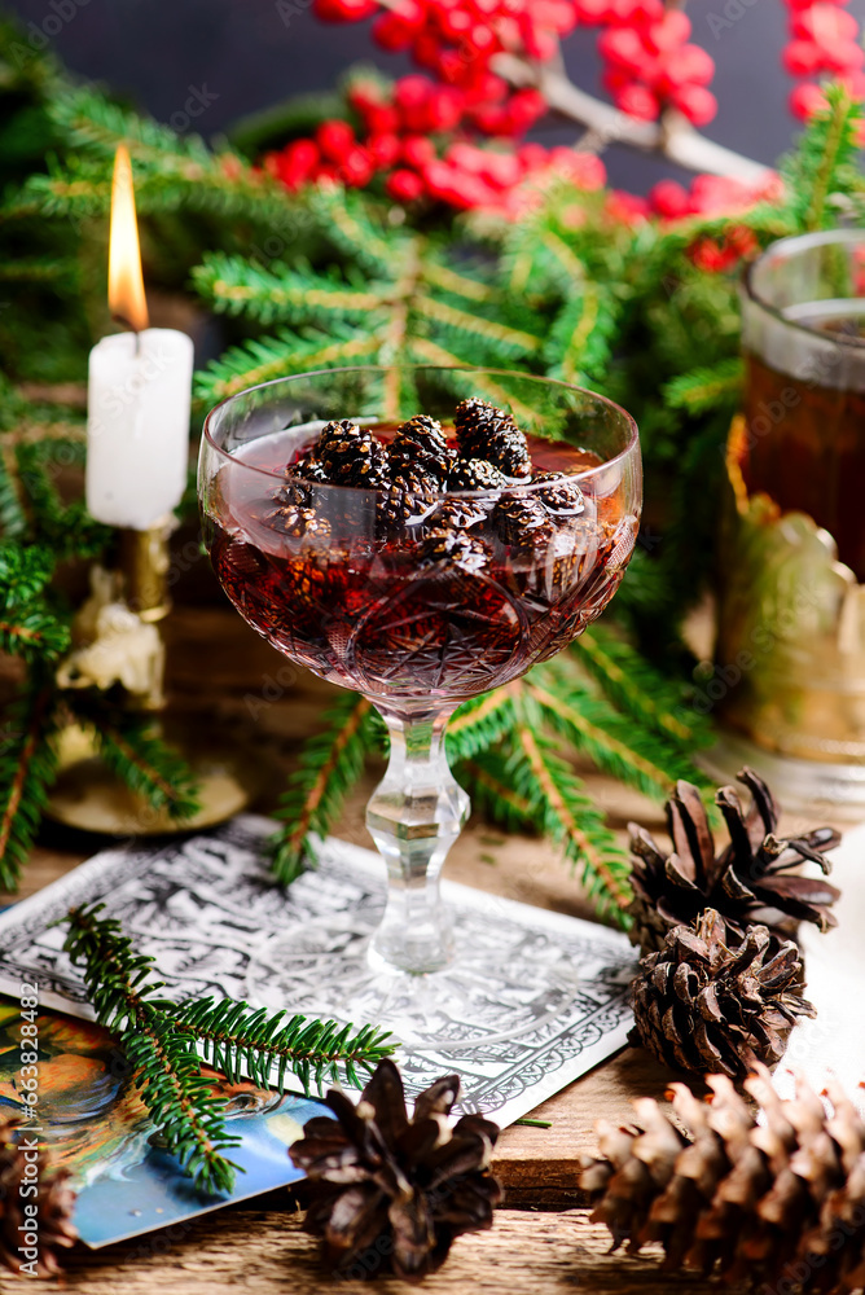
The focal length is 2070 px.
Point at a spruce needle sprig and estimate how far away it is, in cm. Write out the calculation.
Location: (207, 1031)
Opposite edges: (65, 945), (358, 1085)
Span in the image = √((358 - 65)² + (1085 - 945)²) = 325 px
Actual span ≈ 6.8 cm
Depth = focal length · actual span / span in the image = 2070 · 6.8 / 325 = 43.3 cm
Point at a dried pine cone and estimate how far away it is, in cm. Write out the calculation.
Location: (396, 1177)
Opposite edges: (332, 1271), (459, 1079)
Span in the image = √((459 - 332)² + (1271 - 1079)²) = 230 px
Actual span ≈ 4.4 cm
Depth = focal length · actual span / span in the image = 2070 · 4.4 / 230 = 39.6 cm
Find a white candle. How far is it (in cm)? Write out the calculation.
Location: (136, 391)
Opposite edges: (123, 148), (139, 529)
Span in the image = √((139 - 123)² + (529 - 148)²) = 381 px
Actual span ≈ 9.4 cm
Depth = focal length · actual span / span in the image = 2070 · 9.4 / 381 = 51.1 cm
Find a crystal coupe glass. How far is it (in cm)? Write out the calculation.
Location: (417, 579)
Opposite edges: (412, 367), (422, 968)
Span in the image = √((422 - 412)² + (968 - 367)²) = 601 px
Actual span ≈ 12.4 cm
Depth = focal length · actual span / span in the image = 2070 · 12.4 / 601 = 42.7 cm
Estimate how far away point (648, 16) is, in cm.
60.6
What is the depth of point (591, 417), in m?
0.463
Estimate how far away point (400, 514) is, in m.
0.404
